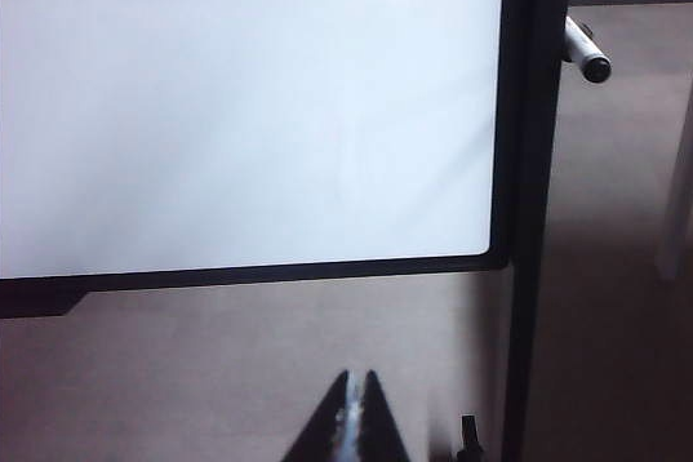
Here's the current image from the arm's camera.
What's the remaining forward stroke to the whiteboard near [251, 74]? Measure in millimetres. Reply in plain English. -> Estimated 275 millimeters.
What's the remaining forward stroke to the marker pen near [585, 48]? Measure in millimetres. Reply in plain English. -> Estimated 280 millimeters.
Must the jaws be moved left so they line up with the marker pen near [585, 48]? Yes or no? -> no
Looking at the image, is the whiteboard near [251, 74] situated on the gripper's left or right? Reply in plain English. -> Left for the whiteboard near [251, 74].
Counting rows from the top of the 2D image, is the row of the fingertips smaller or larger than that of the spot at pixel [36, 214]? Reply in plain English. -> The row number is larger for the fingertips.
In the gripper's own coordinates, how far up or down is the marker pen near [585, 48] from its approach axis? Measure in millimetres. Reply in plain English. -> Move 53 millimeters down.
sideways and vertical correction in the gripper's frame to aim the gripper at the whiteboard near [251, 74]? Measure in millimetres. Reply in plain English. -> It's 99 millimeters left and 70 millimeters down.
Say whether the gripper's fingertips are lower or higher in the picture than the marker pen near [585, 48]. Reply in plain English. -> In the picture, the gripper's fingertips appear lower than the marker pen near [585, 48].
